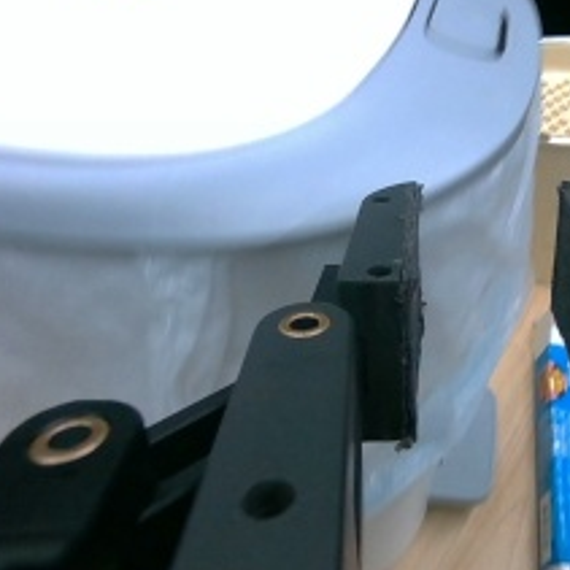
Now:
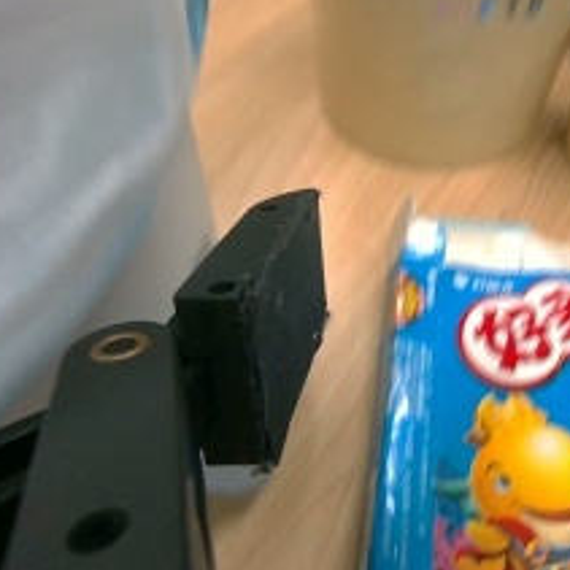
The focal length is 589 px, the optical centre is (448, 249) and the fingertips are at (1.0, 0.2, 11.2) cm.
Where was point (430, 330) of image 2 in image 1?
out of view
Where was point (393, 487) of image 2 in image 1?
[562, 503]
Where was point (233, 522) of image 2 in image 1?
[452, 527]
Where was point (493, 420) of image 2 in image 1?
out of view
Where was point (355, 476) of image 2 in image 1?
[528, 499]
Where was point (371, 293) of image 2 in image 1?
[521, 378]
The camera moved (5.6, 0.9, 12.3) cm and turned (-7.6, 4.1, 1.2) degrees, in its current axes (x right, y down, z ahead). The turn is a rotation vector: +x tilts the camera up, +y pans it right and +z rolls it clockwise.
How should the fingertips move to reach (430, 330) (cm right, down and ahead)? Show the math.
Match in image 1: out of view, so can't triangulate
Depth by eye ≈ 23.2 cm
Right of the camera = (x - centre x) · depth / focal length = (430 - 448) · 23.2 / 589 = -0.7 cm
Down from the camera = (y - centre y) · depth / focal length = (330 - 249) · 23.2 / 589 = 3.2 cm
From the fingertips = (right, down, depth) - fingertips = (-0.7, 3.2, 23.2) - (1.0, 0.2, 11.2) = (-1.7, 3.0, 12.0) cm
Would closing now pinch that exact spot? no
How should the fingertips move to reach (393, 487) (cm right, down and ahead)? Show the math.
Match in image 1: (562, 503)
Lens distortion: small
Without the rotation = (562, 503) rotated by (7.6, -4.1, -1.2) degrees = (519, 411)
Parallax in x = 519 - 393 = 126 px
Pixels from centre = 519 - 448 = 71 px
Depth = (focal length · move right - pixels from centre · move ahead) / parallax = (589 · 5.6 - 71 · 12.3) / 126 = (3298.4 - 873.3) / 126 = 2425.1 / 126 = 19.2 cm
Right of the camera = (x - centre x) · depth / focal length = (393 - 448) · 19.2 / 589 = -1.8 cm
Down from the camera = (y - centre y) · depth / focal length = (487 - 249) · 19.2 / 589 = 7.8 cm
From the fingertips = (right, down, depth) - fingertips = (-1.8, 7.8, 19.2) - (1.0, 0.2, 11.2) = (-2.8, 7.6, 8.0) cm
Would closing now pinch that exact spot? no
